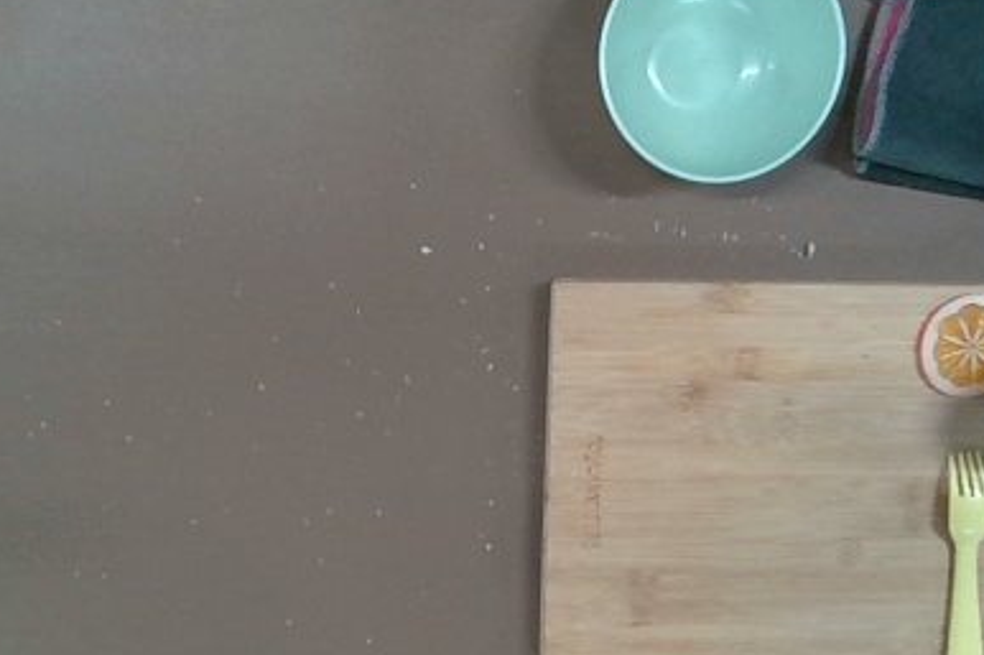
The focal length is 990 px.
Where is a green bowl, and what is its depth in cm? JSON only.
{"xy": [722, 31], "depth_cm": 51.0}
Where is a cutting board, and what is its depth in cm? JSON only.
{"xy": [750, 439], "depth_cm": 55.8}
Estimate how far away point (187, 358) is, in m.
0.56
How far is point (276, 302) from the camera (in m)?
0.56
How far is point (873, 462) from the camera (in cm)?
56.1
